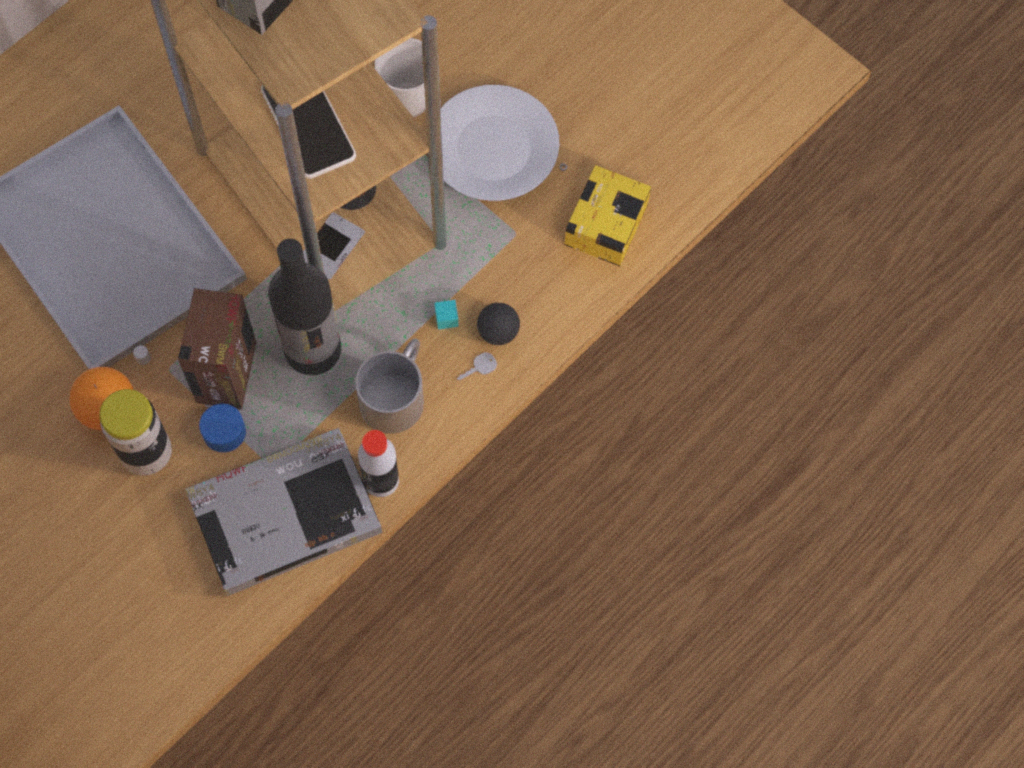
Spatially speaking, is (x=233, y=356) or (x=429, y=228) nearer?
(x=233, y=356)

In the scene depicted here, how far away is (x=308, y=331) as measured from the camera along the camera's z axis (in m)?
2.214

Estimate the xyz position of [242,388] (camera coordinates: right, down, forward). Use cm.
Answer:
(-34.8, 0.6, 231.1)

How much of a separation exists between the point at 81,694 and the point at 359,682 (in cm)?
95.6

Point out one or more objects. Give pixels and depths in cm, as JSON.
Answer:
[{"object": "card", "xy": [336, 242], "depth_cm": 240.9}, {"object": "cylinder", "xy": [222, 428], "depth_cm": 228.4}]

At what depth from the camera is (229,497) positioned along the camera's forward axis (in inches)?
88.82

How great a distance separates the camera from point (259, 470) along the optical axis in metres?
2.270

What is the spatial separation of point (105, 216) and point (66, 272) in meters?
0.095

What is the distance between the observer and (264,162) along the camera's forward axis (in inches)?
84.72

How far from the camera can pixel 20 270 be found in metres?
2.377

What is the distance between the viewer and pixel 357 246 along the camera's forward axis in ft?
7.900

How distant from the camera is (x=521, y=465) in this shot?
3249 mm

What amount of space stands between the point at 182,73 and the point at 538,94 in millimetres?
515

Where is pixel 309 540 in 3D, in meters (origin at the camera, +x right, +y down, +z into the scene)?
(-0.253, 0.196, 2.237)

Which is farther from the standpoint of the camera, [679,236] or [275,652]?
[275,652]

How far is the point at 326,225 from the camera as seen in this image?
2.418 meters

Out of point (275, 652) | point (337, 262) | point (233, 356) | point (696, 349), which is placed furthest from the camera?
point (696, 349)

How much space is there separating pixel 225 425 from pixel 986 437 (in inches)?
62.55
